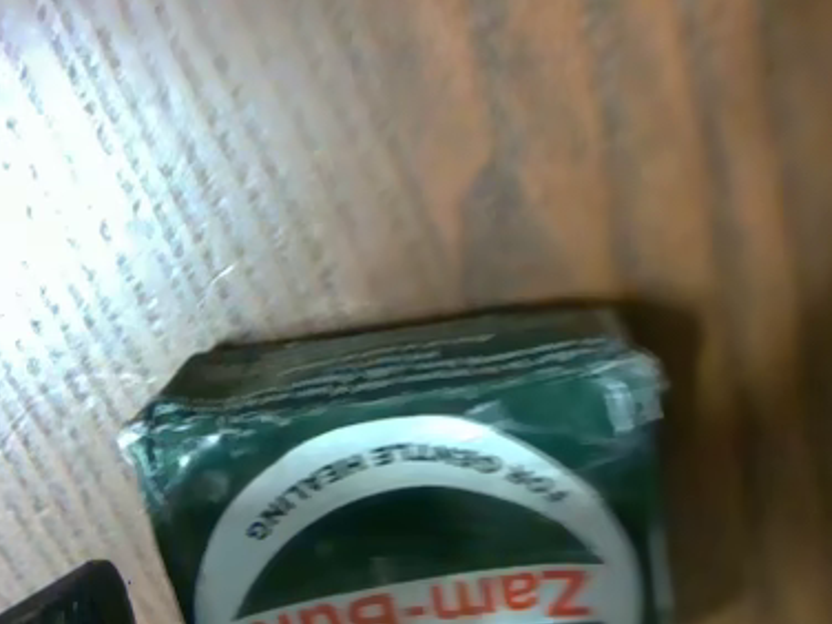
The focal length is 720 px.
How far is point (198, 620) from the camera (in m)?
0.092
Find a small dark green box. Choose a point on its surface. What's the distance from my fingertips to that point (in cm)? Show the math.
Where the fingertips would meet: at (474, 606), depth ≈ 9.5 cm
Small dark green box: at (417, 525), depth ≈ 9.0 cm
Ahead = object depth − fingertip depth = 9.0 − 9.5 = -0.5 cm
Right of the fingertips ≈ -0.7 cm
Down from the fingertips ≈ -1.2 cm
Total distance = √(ahead² + right² + down²) = √((-0.5)² + (-0.7)² + (-1.2)²) = 1.5 cm
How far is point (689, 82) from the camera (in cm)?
9.9
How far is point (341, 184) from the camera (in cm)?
10.1
